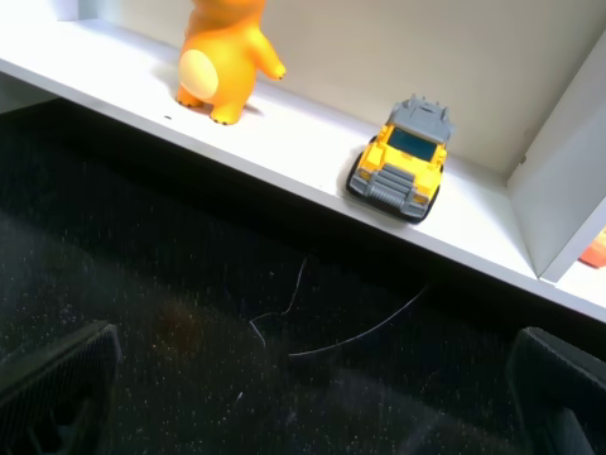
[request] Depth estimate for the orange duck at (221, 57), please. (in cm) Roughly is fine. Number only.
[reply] 31
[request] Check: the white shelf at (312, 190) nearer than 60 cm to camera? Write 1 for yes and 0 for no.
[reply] 1
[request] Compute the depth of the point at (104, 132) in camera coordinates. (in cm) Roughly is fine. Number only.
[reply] 47
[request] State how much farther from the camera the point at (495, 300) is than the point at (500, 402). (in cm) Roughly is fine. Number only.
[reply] 11
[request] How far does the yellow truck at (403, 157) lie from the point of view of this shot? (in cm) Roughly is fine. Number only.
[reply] 28
